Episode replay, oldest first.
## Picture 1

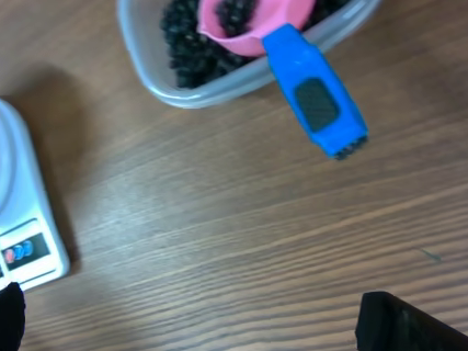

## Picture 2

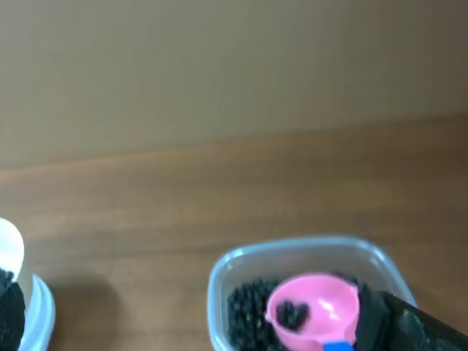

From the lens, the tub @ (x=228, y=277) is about 13.0in away.
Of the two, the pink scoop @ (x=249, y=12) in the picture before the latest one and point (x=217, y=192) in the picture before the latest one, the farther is point (x=217, y=192) in the picture before the latest one.
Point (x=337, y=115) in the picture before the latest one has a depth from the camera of 6.6in.
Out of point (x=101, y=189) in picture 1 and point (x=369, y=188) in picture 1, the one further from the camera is point (x=101, y=189) in picture 1.
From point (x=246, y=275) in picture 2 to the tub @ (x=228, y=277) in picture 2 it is 0.9in.
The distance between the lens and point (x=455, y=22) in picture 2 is 20.9in.
